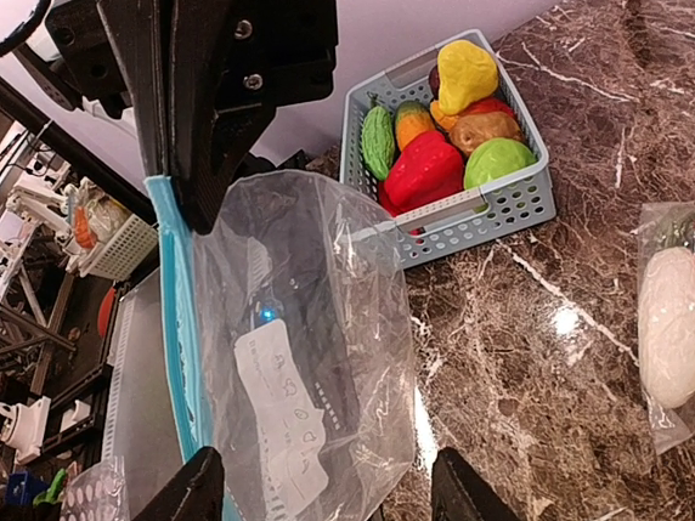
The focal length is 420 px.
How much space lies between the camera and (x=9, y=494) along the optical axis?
143.6 cm

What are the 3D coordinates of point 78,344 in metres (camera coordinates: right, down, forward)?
(-2.146, 0.679, 2.805)

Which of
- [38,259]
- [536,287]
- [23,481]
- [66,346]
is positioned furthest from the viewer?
[38,259]

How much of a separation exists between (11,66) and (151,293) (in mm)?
506

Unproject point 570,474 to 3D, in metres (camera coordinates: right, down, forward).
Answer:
(0.162, 0.153, 0.245)

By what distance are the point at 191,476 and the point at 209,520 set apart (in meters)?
0.015

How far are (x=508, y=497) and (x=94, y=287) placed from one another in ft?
12.313

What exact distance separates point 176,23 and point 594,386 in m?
0.333

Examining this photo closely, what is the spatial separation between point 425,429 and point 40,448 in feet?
2.789

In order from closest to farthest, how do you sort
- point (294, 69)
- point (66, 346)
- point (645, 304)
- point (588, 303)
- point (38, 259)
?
point (294, 69), point (645, 304), point (588, 303), point (66, 346), point (38, 259)

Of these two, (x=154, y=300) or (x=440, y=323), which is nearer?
(x=440, y=323)

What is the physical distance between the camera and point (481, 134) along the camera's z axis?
0.395 metres

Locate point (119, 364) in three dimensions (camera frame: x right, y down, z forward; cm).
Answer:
(-42.7, 19.8, 68.7)

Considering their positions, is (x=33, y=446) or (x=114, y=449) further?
(x=33, y=446)

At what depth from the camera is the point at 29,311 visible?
9.530 feet

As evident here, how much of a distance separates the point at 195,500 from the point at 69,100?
18.24 inches

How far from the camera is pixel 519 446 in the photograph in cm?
27.9

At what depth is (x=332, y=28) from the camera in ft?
0.439

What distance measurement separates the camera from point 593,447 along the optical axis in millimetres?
245

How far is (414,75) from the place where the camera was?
532 mm

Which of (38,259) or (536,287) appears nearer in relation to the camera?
(536,287)

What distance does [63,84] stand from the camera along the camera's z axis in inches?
13.86

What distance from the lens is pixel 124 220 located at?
2.603 feet
